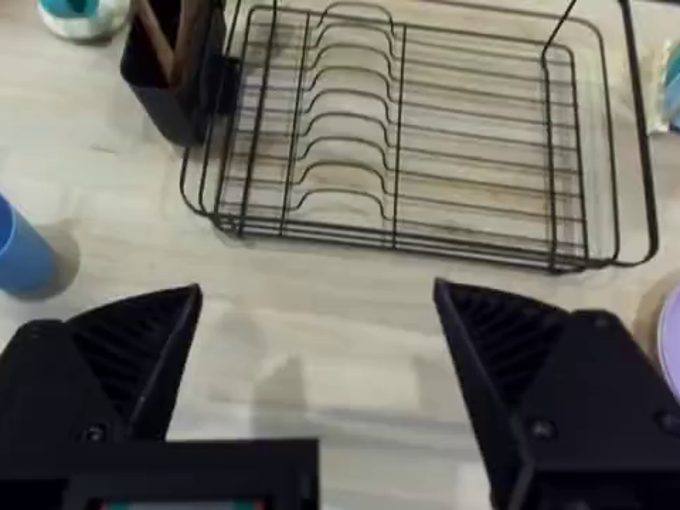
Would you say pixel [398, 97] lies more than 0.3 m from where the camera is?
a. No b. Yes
b
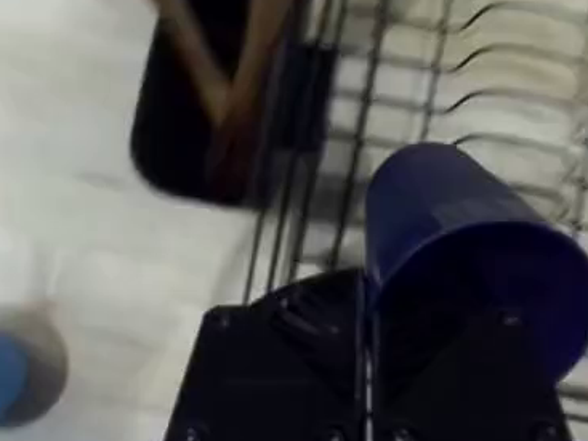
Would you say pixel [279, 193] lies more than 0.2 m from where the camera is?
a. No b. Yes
b
